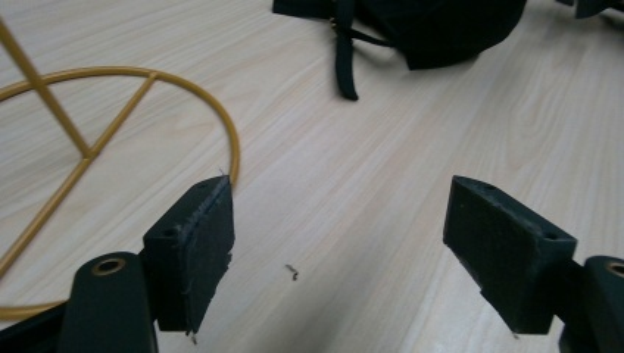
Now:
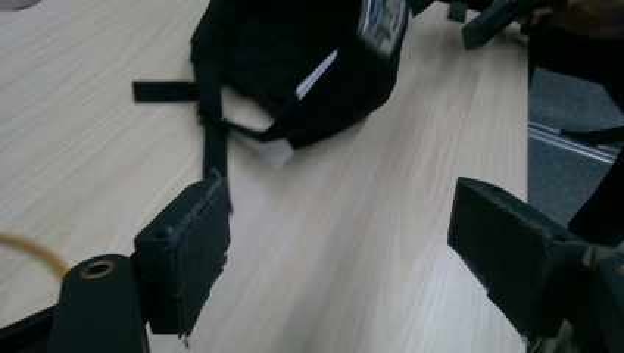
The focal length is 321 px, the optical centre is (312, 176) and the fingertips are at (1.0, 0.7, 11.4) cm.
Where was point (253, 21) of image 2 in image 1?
out of view
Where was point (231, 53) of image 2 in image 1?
out of view
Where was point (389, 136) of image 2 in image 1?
[496, 77]
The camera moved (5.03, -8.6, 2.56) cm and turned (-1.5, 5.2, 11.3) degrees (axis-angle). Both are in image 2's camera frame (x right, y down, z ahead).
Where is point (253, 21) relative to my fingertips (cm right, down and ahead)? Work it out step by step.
Same point in image 1: out of view, so can't triangulate
Depth ≈ 31.4 cm
Right of the camera ≈ -5.8 cm
Down from the camera ≈ -15.4 cm
From the fingertips = (right, down, depth) - fingertips = (-5.8, -15.4, 31.4) - (1.0, 0.7, 11.4) = (-6.8, -16.1, 20.0) cm
Between the fingers? no
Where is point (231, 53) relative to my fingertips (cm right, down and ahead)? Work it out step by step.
Same point in image 1: out of view, so can't triangulate
Depth ≈ 28.9 cm
Right of the camera = (x - centre x) * depth / focal length = (231 - 312) * 28.9 / 321 = -7.3 cm
Down from the camera = (y - centre y) * depth / focal length = (53 - 176) * 28.9 / 321 = -11.1 cm
From the fingertips = (right, down, depth) - fingertips = (-7.3, -11.1, 28.9) - (1.0, 0.7, 11.4) = (-8.3, -11.8, 17.5) cm
Between the fingers? no
